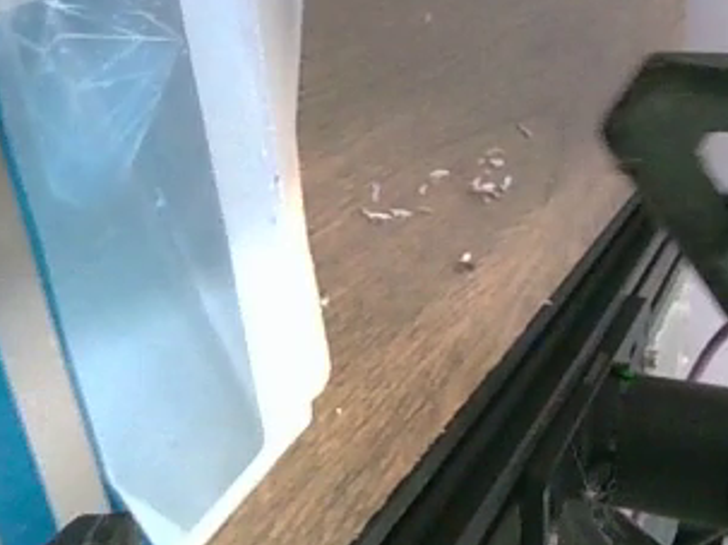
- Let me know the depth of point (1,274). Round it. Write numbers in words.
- Eleven centimetres.
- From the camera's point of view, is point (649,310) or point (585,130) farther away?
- Point (649,310).
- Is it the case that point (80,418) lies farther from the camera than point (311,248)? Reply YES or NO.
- NO.
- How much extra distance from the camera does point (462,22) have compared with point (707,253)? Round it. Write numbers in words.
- Sixteen centimetres.
